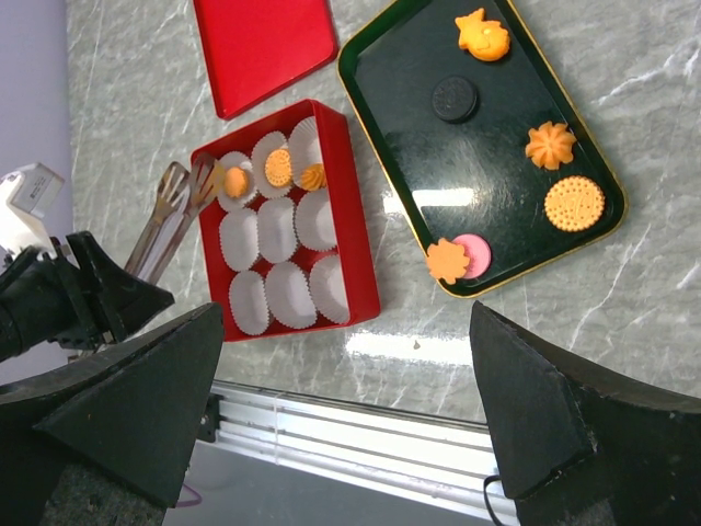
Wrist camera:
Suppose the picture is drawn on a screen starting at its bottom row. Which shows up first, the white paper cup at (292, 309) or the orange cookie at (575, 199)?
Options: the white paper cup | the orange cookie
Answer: the white paper cup
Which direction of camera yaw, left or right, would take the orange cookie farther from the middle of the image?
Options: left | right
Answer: left
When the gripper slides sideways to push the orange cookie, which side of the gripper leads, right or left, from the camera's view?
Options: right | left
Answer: right
